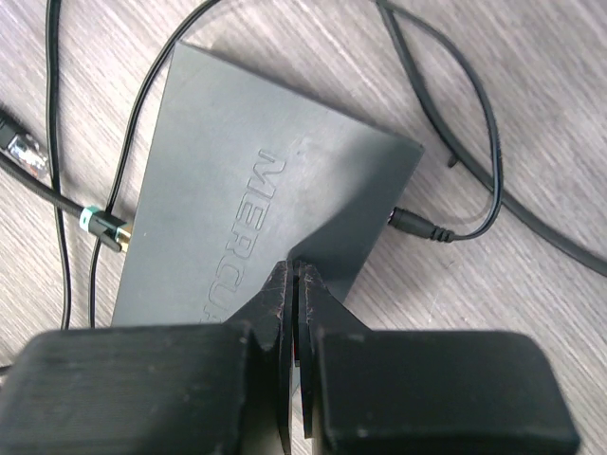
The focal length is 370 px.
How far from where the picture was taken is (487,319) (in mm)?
165

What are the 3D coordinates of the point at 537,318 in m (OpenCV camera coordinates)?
(0.101, 0.039, 0.159)

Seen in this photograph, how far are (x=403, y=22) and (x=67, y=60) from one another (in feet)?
0.516

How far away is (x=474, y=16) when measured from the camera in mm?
132

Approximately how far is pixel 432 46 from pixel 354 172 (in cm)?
5.7

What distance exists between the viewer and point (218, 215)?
15.4 cm

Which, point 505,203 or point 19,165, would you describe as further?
point 19,165

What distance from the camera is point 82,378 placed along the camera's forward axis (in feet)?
0.103

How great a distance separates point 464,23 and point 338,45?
0.153ft

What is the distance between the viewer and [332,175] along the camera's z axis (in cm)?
13.7

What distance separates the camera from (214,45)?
0.520ft

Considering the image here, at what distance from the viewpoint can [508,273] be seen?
6.16 inches

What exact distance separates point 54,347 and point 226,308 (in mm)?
138

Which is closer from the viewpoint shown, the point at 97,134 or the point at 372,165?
the point at 372,165

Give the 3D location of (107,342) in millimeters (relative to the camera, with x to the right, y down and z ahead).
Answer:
(-18, 11, 34)

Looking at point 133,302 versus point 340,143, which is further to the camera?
point 133,302

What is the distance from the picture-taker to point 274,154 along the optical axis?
5.54 inches
